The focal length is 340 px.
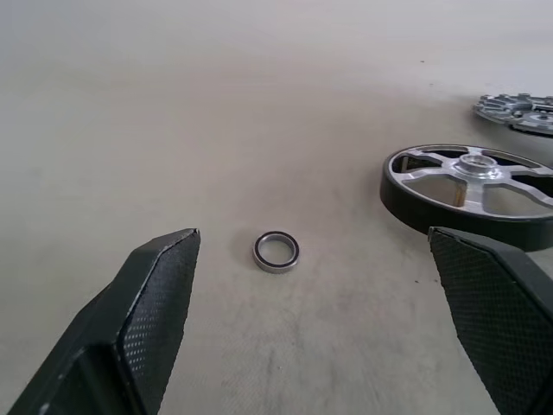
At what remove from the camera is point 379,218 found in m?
0.17

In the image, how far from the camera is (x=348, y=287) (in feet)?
0.46

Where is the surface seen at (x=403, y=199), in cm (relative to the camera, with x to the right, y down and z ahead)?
(5.6, -0.4, 14.9)

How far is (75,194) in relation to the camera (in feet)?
0.54

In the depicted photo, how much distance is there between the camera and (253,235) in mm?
154

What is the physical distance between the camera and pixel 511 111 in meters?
0.25

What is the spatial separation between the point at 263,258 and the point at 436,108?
21.0 cm

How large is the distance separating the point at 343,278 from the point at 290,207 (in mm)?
46

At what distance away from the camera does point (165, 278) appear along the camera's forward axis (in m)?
0.08

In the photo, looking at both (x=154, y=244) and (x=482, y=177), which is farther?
(x=482, y=177)

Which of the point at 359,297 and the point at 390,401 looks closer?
the point at 390,401

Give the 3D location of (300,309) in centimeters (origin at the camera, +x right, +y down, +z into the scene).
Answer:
(0.9, 3.8, 12.9)

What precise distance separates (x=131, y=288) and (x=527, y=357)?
0.243 ft

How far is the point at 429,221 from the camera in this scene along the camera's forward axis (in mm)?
140

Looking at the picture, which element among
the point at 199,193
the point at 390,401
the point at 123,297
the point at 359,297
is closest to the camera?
the point at 123,297

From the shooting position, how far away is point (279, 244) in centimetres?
15.1

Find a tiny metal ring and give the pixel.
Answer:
[276, 252]

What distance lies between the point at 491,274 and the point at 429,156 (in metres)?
0.12
